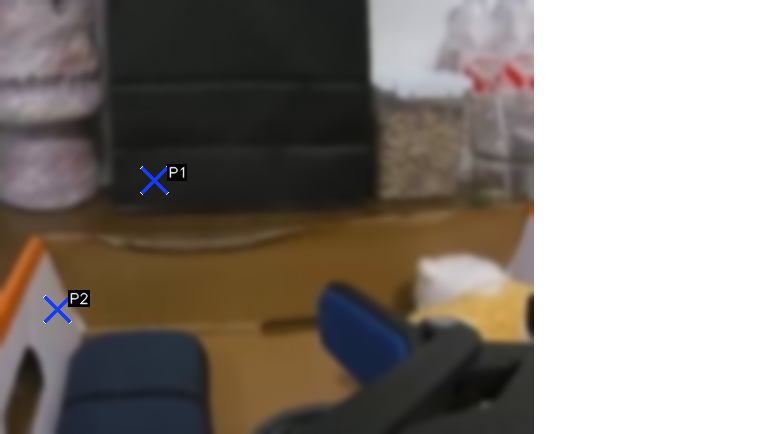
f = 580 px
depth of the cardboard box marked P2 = 12 inches
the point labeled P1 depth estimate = 22 inches
